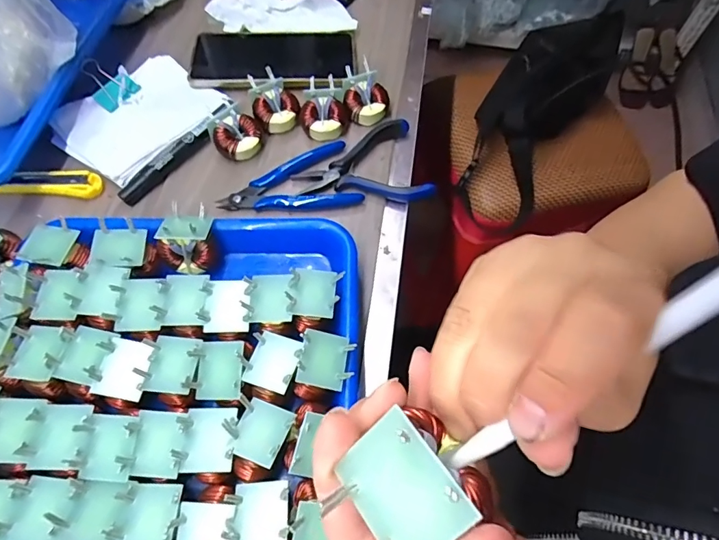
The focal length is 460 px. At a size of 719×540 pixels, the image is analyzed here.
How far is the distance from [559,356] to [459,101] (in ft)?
2.228

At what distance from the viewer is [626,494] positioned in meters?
0.173

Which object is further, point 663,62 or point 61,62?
point 663,62

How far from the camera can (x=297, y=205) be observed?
38.7cm

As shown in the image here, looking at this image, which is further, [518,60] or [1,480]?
[518,60]

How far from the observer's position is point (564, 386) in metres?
0.118

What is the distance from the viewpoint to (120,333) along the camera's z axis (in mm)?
298

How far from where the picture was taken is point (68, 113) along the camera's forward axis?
412 mm

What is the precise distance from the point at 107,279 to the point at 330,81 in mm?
257

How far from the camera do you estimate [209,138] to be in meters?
0.412

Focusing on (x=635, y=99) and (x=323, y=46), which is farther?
(x=635, y=99)

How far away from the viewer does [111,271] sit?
0.312 meters

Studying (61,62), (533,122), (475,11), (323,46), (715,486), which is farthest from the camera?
(475,11)

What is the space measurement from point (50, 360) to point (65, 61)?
255 mm

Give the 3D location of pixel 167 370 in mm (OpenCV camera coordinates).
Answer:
(-120, 63, 284)

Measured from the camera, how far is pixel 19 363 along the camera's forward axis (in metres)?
0.285

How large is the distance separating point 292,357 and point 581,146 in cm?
59.8

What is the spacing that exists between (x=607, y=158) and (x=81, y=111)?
26.70 inches

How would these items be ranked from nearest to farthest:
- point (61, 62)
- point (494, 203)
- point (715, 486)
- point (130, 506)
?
point (715, 486), point (130, 506), point (61, 62), point (494, 203)

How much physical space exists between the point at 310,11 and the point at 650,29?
1.300m

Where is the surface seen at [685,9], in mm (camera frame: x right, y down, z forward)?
(945, -754, 1323)

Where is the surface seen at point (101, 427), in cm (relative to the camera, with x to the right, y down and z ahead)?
(-15.3, 9.4, 27.0)

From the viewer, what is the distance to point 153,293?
1.013 feet
